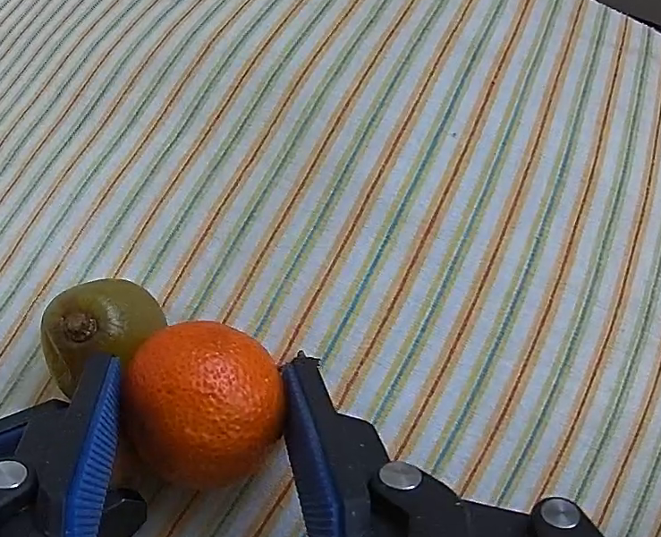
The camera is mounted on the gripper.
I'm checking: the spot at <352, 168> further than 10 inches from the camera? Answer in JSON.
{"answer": false}

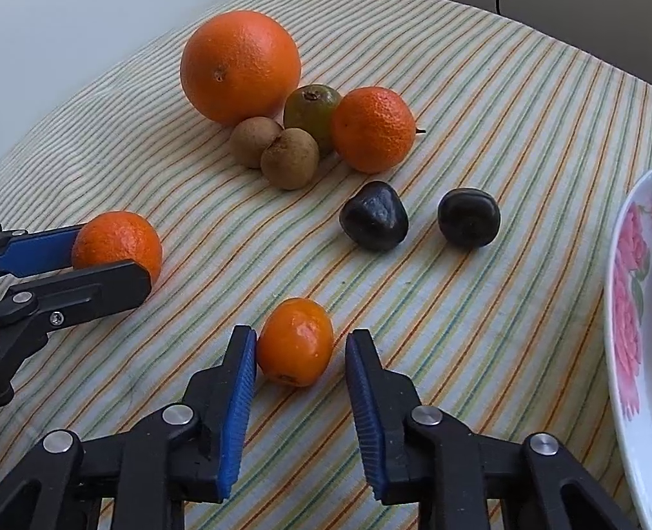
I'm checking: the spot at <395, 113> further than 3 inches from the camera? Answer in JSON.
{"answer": true}

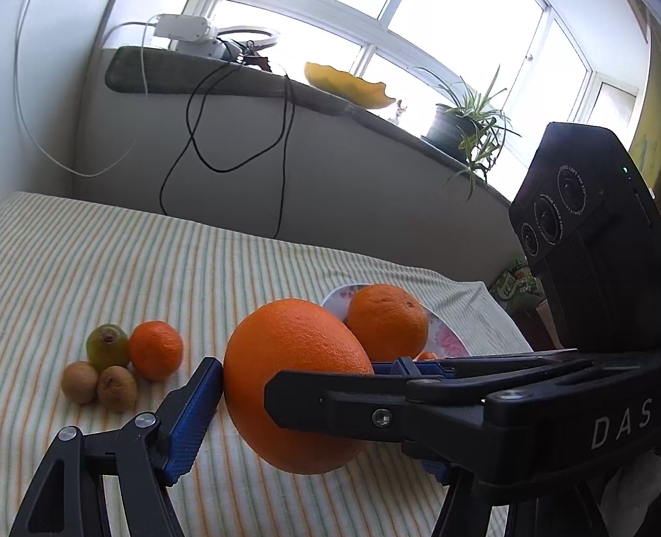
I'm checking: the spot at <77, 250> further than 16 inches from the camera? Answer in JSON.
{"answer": false}

